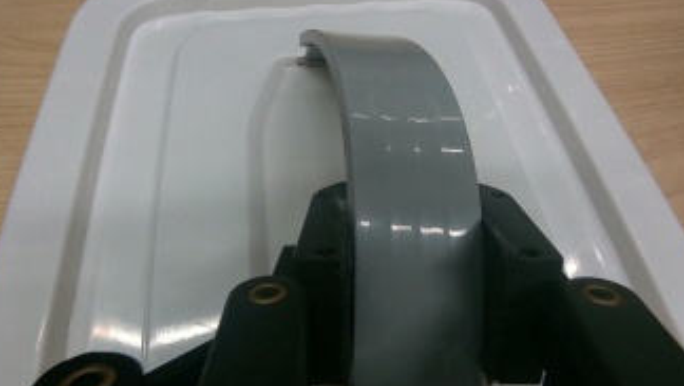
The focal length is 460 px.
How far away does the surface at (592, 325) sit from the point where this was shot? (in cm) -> 6.2 cm
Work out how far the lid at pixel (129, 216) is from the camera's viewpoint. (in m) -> 0.138 m
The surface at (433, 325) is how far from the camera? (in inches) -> 3.1 in
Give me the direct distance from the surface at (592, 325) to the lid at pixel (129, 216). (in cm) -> 12.4 cm
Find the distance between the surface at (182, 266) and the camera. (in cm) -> 12.9 cm
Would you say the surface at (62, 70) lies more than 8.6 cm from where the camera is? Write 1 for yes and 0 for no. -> 1
